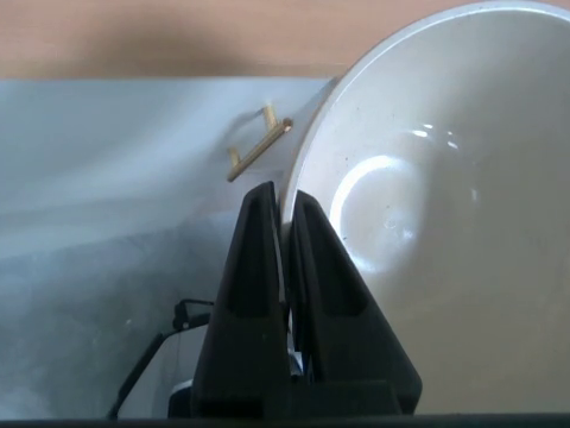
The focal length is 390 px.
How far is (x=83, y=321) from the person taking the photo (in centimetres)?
79.3

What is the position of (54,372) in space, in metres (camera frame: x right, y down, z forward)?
(-0.471, 0.324, 0.748)

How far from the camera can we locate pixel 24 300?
746mm

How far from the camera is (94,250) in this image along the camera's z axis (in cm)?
83.7

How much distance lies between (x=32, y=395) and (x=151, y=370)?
1.011 feet

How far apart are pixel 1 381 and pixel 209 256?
0.496 m

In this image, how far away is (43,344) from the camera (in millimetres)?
748

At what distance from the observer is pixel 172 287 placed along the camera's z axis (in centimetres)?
90.4

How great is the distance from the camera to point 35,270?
2.516 feet

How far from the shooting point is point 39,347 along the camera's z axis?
2.443ft

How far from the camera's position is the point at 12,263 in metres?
0.754

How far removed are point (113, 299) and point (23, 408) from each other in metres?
0.263

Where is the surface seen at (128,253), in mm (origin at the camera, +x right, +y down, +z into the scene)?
(-360, 92, 868)

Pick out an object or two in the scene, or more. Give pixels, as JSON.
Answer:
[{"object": "small gold handle", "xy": [258, 151]}]
